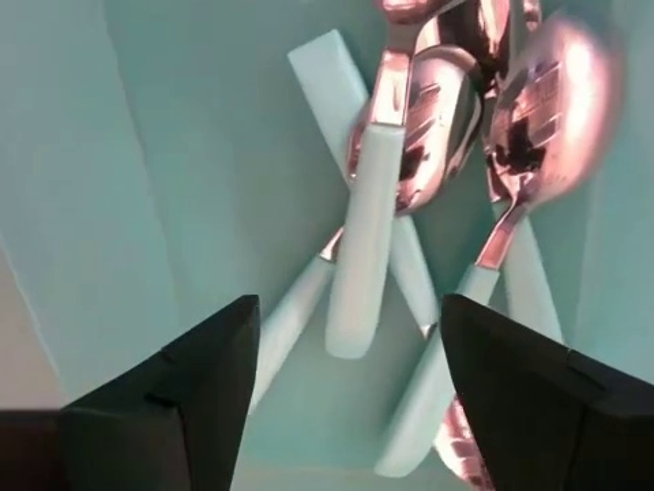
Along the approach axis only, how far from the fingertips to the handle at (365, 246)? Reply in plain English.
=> The axial distance from the jaws to the handle at (365, 246) is 3.6 cm.
